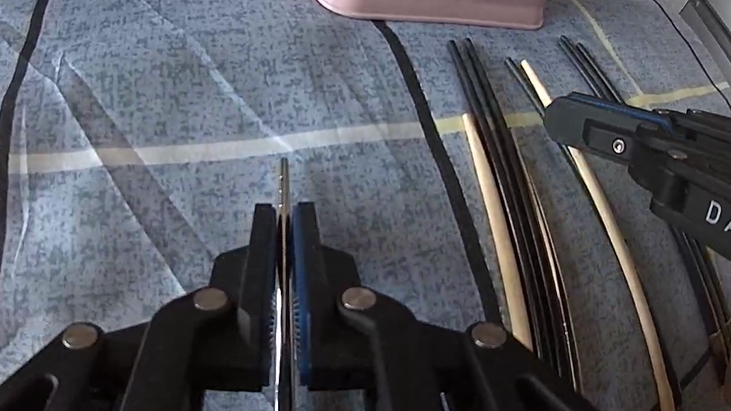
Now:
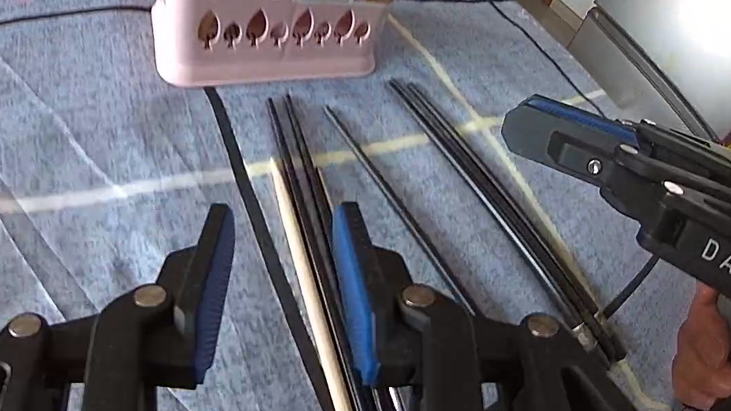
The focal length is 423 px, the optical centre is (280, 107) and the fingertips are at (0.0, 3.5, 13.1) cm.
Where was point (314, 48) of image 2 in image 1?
out of view
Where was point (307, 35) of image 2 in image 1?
out of view
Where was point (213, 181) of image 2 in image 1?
[401, 137]
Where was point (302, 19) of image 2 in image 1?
out of view
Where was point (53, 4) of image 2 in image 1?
out of view
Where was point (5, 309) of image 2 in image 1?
[114, 304]
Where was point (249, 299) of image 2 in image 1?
[448, 292]
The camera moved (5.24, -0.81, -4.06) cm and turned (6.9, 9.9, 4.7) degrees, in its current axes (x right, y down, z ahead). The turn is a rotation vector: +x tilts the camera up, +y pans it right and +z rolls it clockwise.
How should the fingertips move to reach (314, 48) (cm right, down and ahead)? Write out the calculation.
Same point in image 1: out of view, so can't triangulate
Depth ≈ 26.1 cm
Right of the camera = (x - centre x) × depth / focal length = (314 - 280) × 26.1 / 423 = 2.1 cm
Down from the camera = (y - centre y) × depth / focal length = (48 - 107) × 26.1 / 423 = -3.6 cm
Offset = (right, down, depth) - fingertips = (2.1, -3.6, 26.1) - (0.0, 3.5, 13.1) = (2.1, -7.1, 13.0) cm
Would the fingertips close on that exact spot? no
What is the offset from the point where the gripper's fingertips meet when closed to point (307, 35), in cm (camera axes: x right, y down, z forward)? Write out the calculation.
Same point in image 1: out of view, so can't triangulate
Depth ≈ 25.3 cm
Right of the camera = (x - centre x) × depth / focal length = (307 - 280) × 25.3 / 423 = 1.6 cm
Down from the camera = (y - centre y) × depth / focal length = (35 - 107) × 25.3 / 423 = -4.3 cm
Offset = (right, down, depth) - fingertips = (1.6, -4.3, 25.3) - (0.0, 3.5, 13.1) = (1.6, -7.8, 12.2) cm
Would the fingertips close on that exact spot? no
